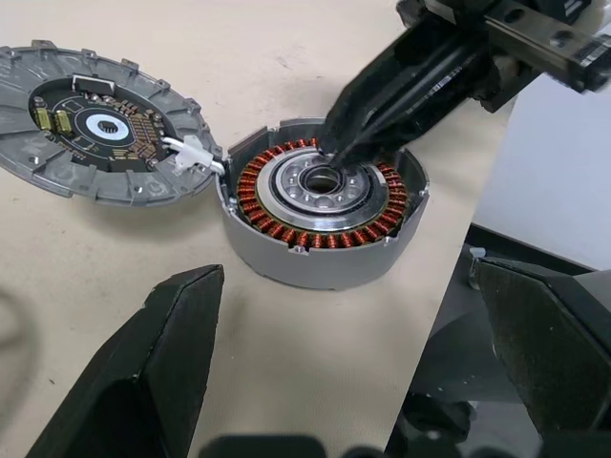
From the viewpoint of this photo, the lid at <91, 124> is 14.2cm away.
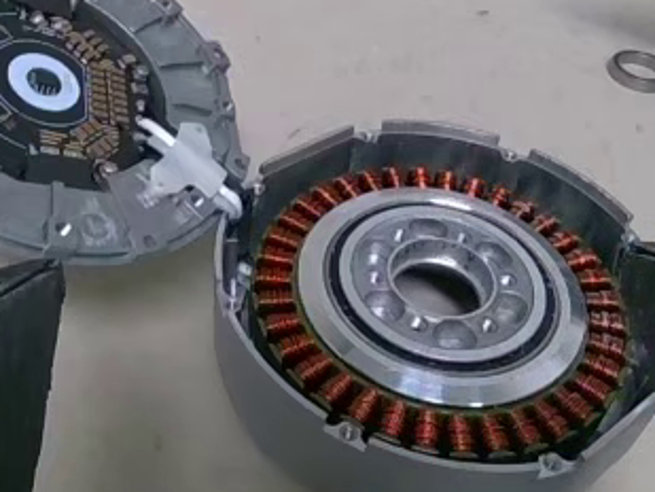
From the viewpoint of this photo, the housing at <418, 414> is 14.7cm away.
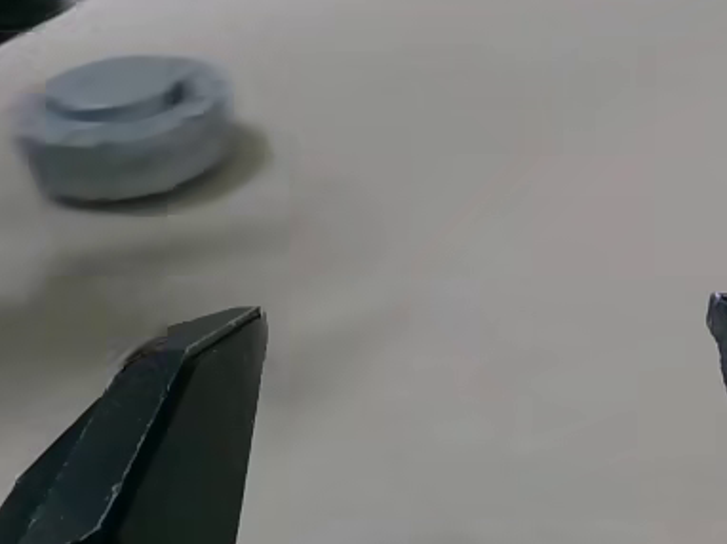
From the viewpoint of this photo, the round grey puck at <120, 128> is 29.1cm away.
